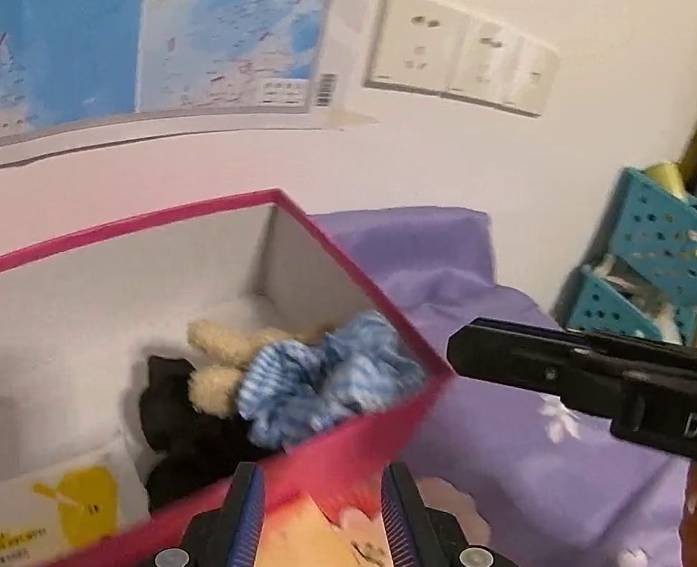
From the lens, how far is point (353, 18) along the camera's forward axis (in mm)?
295

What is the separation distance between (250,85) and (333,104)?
72mm

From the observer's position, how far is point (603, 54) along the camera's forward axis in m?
0.453

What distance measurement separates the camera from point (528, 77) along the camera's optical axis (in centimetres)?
41.7

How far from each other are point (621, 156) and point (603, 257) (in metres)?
0.217

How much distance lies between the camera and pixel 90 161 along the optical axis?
0.257 m

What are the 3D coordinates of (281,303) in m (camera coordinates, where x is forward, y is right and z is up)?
(0.321, -0.048, -0.014)

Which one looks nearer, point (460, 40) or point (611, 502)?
point (611, 502)

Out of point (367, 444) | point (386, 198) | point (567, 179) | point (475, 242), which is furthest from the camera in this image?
point (567, 179)

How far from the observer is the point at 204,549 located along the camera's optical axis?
7.1 centimetres

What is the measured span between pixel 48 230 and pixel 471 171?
15.87 inches

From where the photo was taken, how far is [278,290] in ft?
1.054

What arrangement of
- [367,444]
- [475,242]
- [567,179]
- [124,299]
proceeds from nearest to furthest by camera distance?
[367,444] < [124,299] < [475,242] < [567,179]

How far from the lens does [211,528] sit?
78 mm

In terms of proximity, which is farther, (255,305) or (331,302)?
(255,305)

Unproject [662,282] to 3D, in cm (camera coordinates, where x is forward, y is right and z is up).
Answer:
(63.9, 54.3, 2.6)

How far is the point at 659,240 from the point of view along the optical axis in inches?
24.74

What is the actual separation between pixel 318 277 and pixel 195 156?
12.9cm

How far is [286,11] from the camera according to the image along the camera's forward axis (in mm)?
268

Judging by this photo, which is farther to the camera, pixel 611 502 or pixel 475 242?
pixel 475 242

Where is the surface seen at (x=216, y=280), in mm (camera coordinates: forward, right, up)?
(307, -92, 3)

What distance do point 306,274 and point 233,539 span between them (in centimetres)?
22.2

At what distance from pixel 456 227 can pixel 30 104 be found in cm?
40.8
